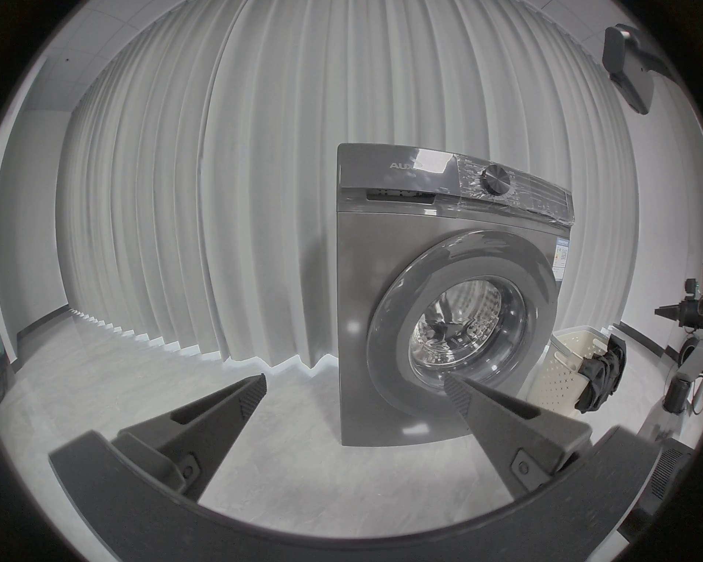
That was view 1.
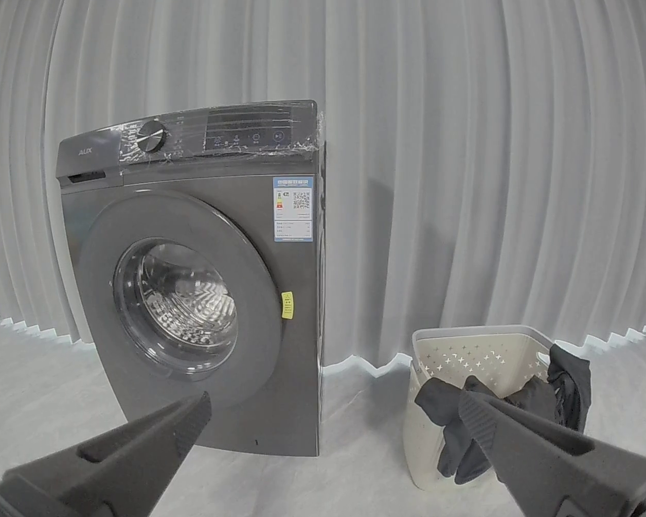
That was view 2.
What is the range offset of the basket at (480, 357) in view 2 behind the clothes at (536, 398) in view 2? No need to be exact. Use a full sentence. From the camera, the basket at (480, 357) in view 2 is more distant than the clothes at (536, 398) in view 2 by 272 mm.
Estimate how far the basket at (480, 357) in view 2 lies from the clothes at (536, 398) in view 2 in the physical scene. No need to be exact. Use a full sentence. The actual distance between the clothes at (536, 398) in view 2 and the basket at (480, 357) in view 2 is close to 275 mm.
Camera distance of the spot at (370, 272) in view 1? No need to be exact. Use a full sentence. In camera coordinates, the spot at (370, 272) in view 1 has a depth of 348 mm.
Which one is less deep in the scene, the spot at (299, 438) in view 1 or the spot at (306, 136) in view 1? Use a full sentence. Between the spot at (299, 438) in view 1 and the spot at (306, 136) in view 1, the lens is nearest to the spot at (299, 438) in view 1.
